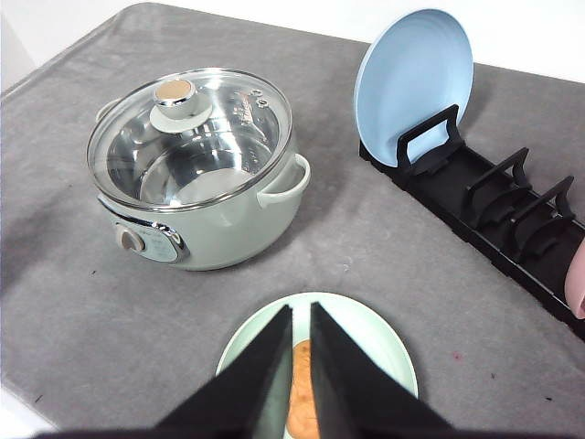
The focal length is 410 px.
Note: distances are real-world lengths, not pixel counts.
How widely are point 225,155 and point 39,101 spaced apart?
45.2cm

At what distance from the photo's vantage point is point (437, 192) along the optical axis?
558mm

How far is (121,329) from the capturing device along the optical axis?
19.15 inches

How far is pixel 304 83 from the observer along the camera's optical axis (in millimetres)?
747

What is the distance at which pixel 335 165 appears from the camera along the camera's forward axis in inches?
24.32

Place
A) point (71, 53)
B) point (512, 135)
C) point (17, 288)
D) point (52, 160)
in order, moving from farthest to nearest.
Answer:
point (71, 53) > point (52, 160) > point (512, 135) > point (17, 288)

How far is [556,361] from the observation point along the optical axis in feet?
1.388

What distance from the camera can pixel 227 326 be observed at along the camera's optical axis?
0.476m

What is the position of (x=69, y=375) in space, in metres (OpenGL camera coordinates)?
(-0.254, -0.173, -0.458)

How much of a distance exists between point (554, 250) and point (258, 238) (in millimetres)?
349

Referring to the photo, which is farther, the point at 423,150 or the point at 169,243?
the point at 423,150

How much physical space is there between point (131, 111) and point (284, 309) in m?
0.474

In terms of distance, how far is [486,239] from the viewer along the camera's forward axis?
491 millimetres

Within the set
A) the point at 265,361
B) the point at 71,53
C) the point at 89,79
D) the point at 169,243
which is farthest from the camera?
the point at 71,53

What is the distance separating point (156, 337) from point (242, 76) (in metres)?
0.335

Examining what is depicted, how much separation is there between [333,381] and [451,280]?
44.3 cm

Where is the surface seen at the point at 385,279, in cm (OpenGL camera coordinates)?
(10.2, -7.3, -49.6)

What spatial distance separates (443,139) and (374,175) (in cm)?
11.0

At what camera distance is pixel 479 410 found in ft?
1.320

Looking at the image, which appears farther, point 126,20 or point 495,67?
point 126,20

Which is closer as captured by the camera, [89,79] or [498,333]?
[498,333]

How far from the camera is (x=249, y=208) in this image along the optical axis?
440mm

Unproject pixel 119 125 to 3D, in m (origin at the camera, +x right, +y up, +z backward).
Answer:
(-0.223, 0.114, -0.512)
